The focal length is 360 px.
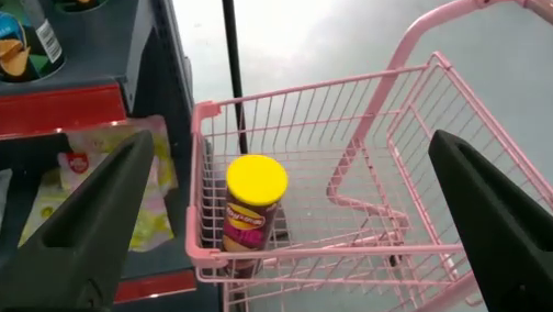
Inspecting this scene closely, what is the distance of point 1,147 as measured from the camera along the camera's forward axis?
0.745 m

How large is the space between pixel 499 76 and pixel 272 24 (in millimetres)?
1409

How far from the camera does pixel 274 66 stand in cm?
213.7

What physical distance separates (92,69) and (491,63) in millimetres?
2377

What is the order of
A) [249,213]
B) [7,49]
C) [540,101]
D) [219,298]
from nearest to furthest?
[7,49] < [249,213] < [219,298] < [540,101]

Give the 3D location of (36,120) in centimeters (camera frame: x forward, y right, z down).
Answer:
(33.3, -23.0, -3.4)

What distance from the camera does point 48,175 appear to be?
778 mm

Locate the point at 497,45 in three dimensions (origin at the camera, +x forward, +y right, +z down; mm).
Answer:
(2286, 1385, -693)

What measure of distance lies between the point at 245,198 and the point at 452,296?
14.11 inches

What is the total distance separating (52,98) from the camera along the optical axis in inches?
12.97

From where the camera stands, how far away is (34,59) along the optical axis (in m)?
0.322

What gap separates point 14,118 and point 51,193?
473mm

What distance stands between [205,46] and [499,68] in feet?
5.743

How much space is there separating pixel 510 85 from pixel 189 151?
1989mm

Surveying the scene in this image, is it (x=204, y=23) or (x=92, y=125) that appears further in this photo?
(x=204, y=23)

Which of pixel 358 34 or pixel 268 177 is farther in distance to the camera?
pixel 358 34

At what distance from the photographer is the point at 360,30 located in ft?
7.880

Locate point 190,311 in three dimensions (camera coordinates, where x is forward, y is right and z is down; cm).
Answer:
(99.4, -24.2, 43.6)

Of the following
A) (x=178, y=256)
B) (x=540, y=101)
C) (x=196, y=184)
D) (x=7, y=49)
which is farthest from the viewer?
(x=540, y=101)

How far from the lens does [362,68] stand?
84.15 inches

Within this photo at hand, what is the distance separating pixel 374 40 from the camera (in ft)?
7.678

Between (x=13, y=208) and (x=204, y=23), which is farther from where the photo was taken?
(x=204, y=23)

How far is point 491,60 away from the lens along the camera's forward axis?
85.93 inches
